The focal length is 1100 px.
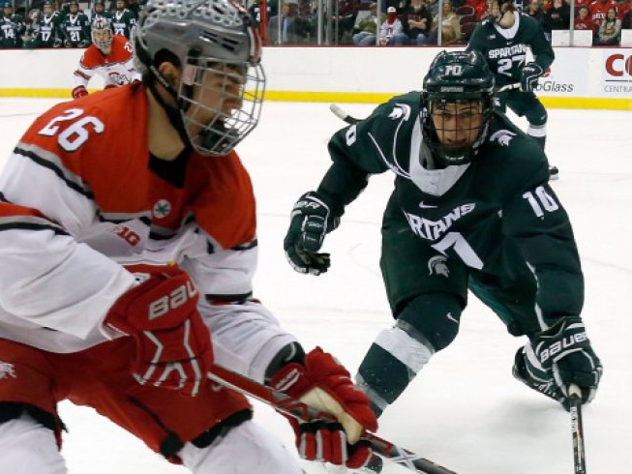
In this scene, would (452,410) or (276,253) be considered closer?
(452,410)

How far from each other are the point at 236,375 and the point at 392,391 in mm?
737

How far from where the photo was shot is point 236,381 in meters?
1.87

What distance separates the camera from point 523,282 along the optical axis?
8.79 feet

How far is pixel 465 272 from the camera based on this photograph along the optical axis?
8.94 feet

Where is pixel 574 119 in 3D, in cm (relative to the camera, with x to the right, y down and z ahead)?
(244, -111, 1035)

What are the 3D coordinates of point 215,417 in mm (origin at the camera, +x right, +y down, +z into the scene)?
(-167, 299, 1835)

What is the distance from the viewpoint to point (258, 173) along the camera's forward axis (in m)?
7.15

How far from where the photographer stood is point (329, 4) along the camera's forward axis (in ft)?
42.5

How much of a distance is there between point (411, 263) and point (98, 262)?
1209 mm

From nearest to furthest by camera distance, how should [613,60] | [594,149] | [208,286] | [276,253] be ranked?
[208,286], [276,253], [594,149], [613,60]

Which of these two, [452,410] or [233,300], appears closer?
[233,300]

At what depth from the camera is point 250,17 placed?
5.94 ft

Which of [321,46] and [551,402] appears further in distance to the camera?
[321,46]

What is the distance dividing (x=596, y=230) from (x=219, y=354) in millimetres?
3641

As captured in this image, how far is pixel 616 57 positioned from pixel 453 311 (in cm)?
901

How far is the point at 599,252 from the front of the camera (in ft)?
15.5

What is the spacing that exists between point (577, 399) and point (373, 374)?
49 centimetres

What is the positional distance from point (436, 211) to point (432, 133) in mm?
214

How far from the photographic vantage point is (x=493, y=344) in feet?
11.3

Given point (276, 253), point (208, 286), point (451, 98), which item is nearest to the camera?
point (208, 286)

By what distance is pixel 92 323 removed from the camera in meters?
1.61

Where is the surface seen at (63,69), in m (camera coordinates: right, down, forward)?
(-3.19, -2.13, 14.09)
